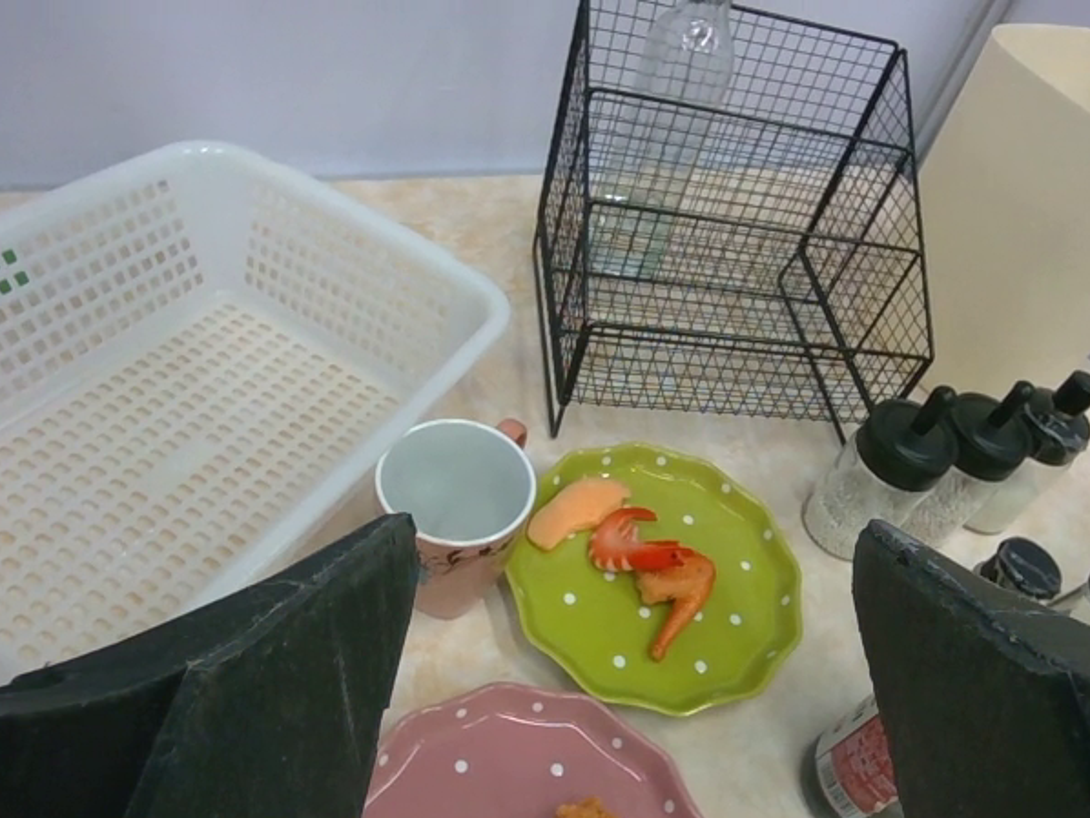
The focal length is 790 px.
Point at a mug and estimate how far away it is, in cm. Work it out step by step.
Pixel: (456, 472)
Opposite edges: (443, 420), (477, 599)
Apparent span = √((477 − 443)² + (599 − 420)²) = 182 px
True span ≈ 10.1 cm
Depth = focal length × true span ÷ apparent span = 790 × 10.1 ÷ 182 = 43.8 cm
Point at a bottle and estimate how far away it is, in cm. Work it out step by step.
Pixel: (895, 460)
Opposite edges: (849, 441), (923, 495)
Apparent span = √((923 − 849)² + (495 − 441)²) = 92 px
True span ≈ 5.8 cm
Depth = focal length × true span ÷ apparent span = 790 × 5.8 ÷ 92 = 49.8 cm
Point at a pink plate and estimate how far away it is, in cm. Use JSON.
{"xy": [503, 755], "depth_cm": 41.3}
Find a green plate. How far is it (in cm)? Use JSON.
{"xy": [584, 618], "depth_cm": 47.9}
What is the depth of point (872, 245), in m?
0.617
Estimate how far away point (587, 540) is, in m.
0.513
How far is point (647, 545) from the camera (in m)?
0.486
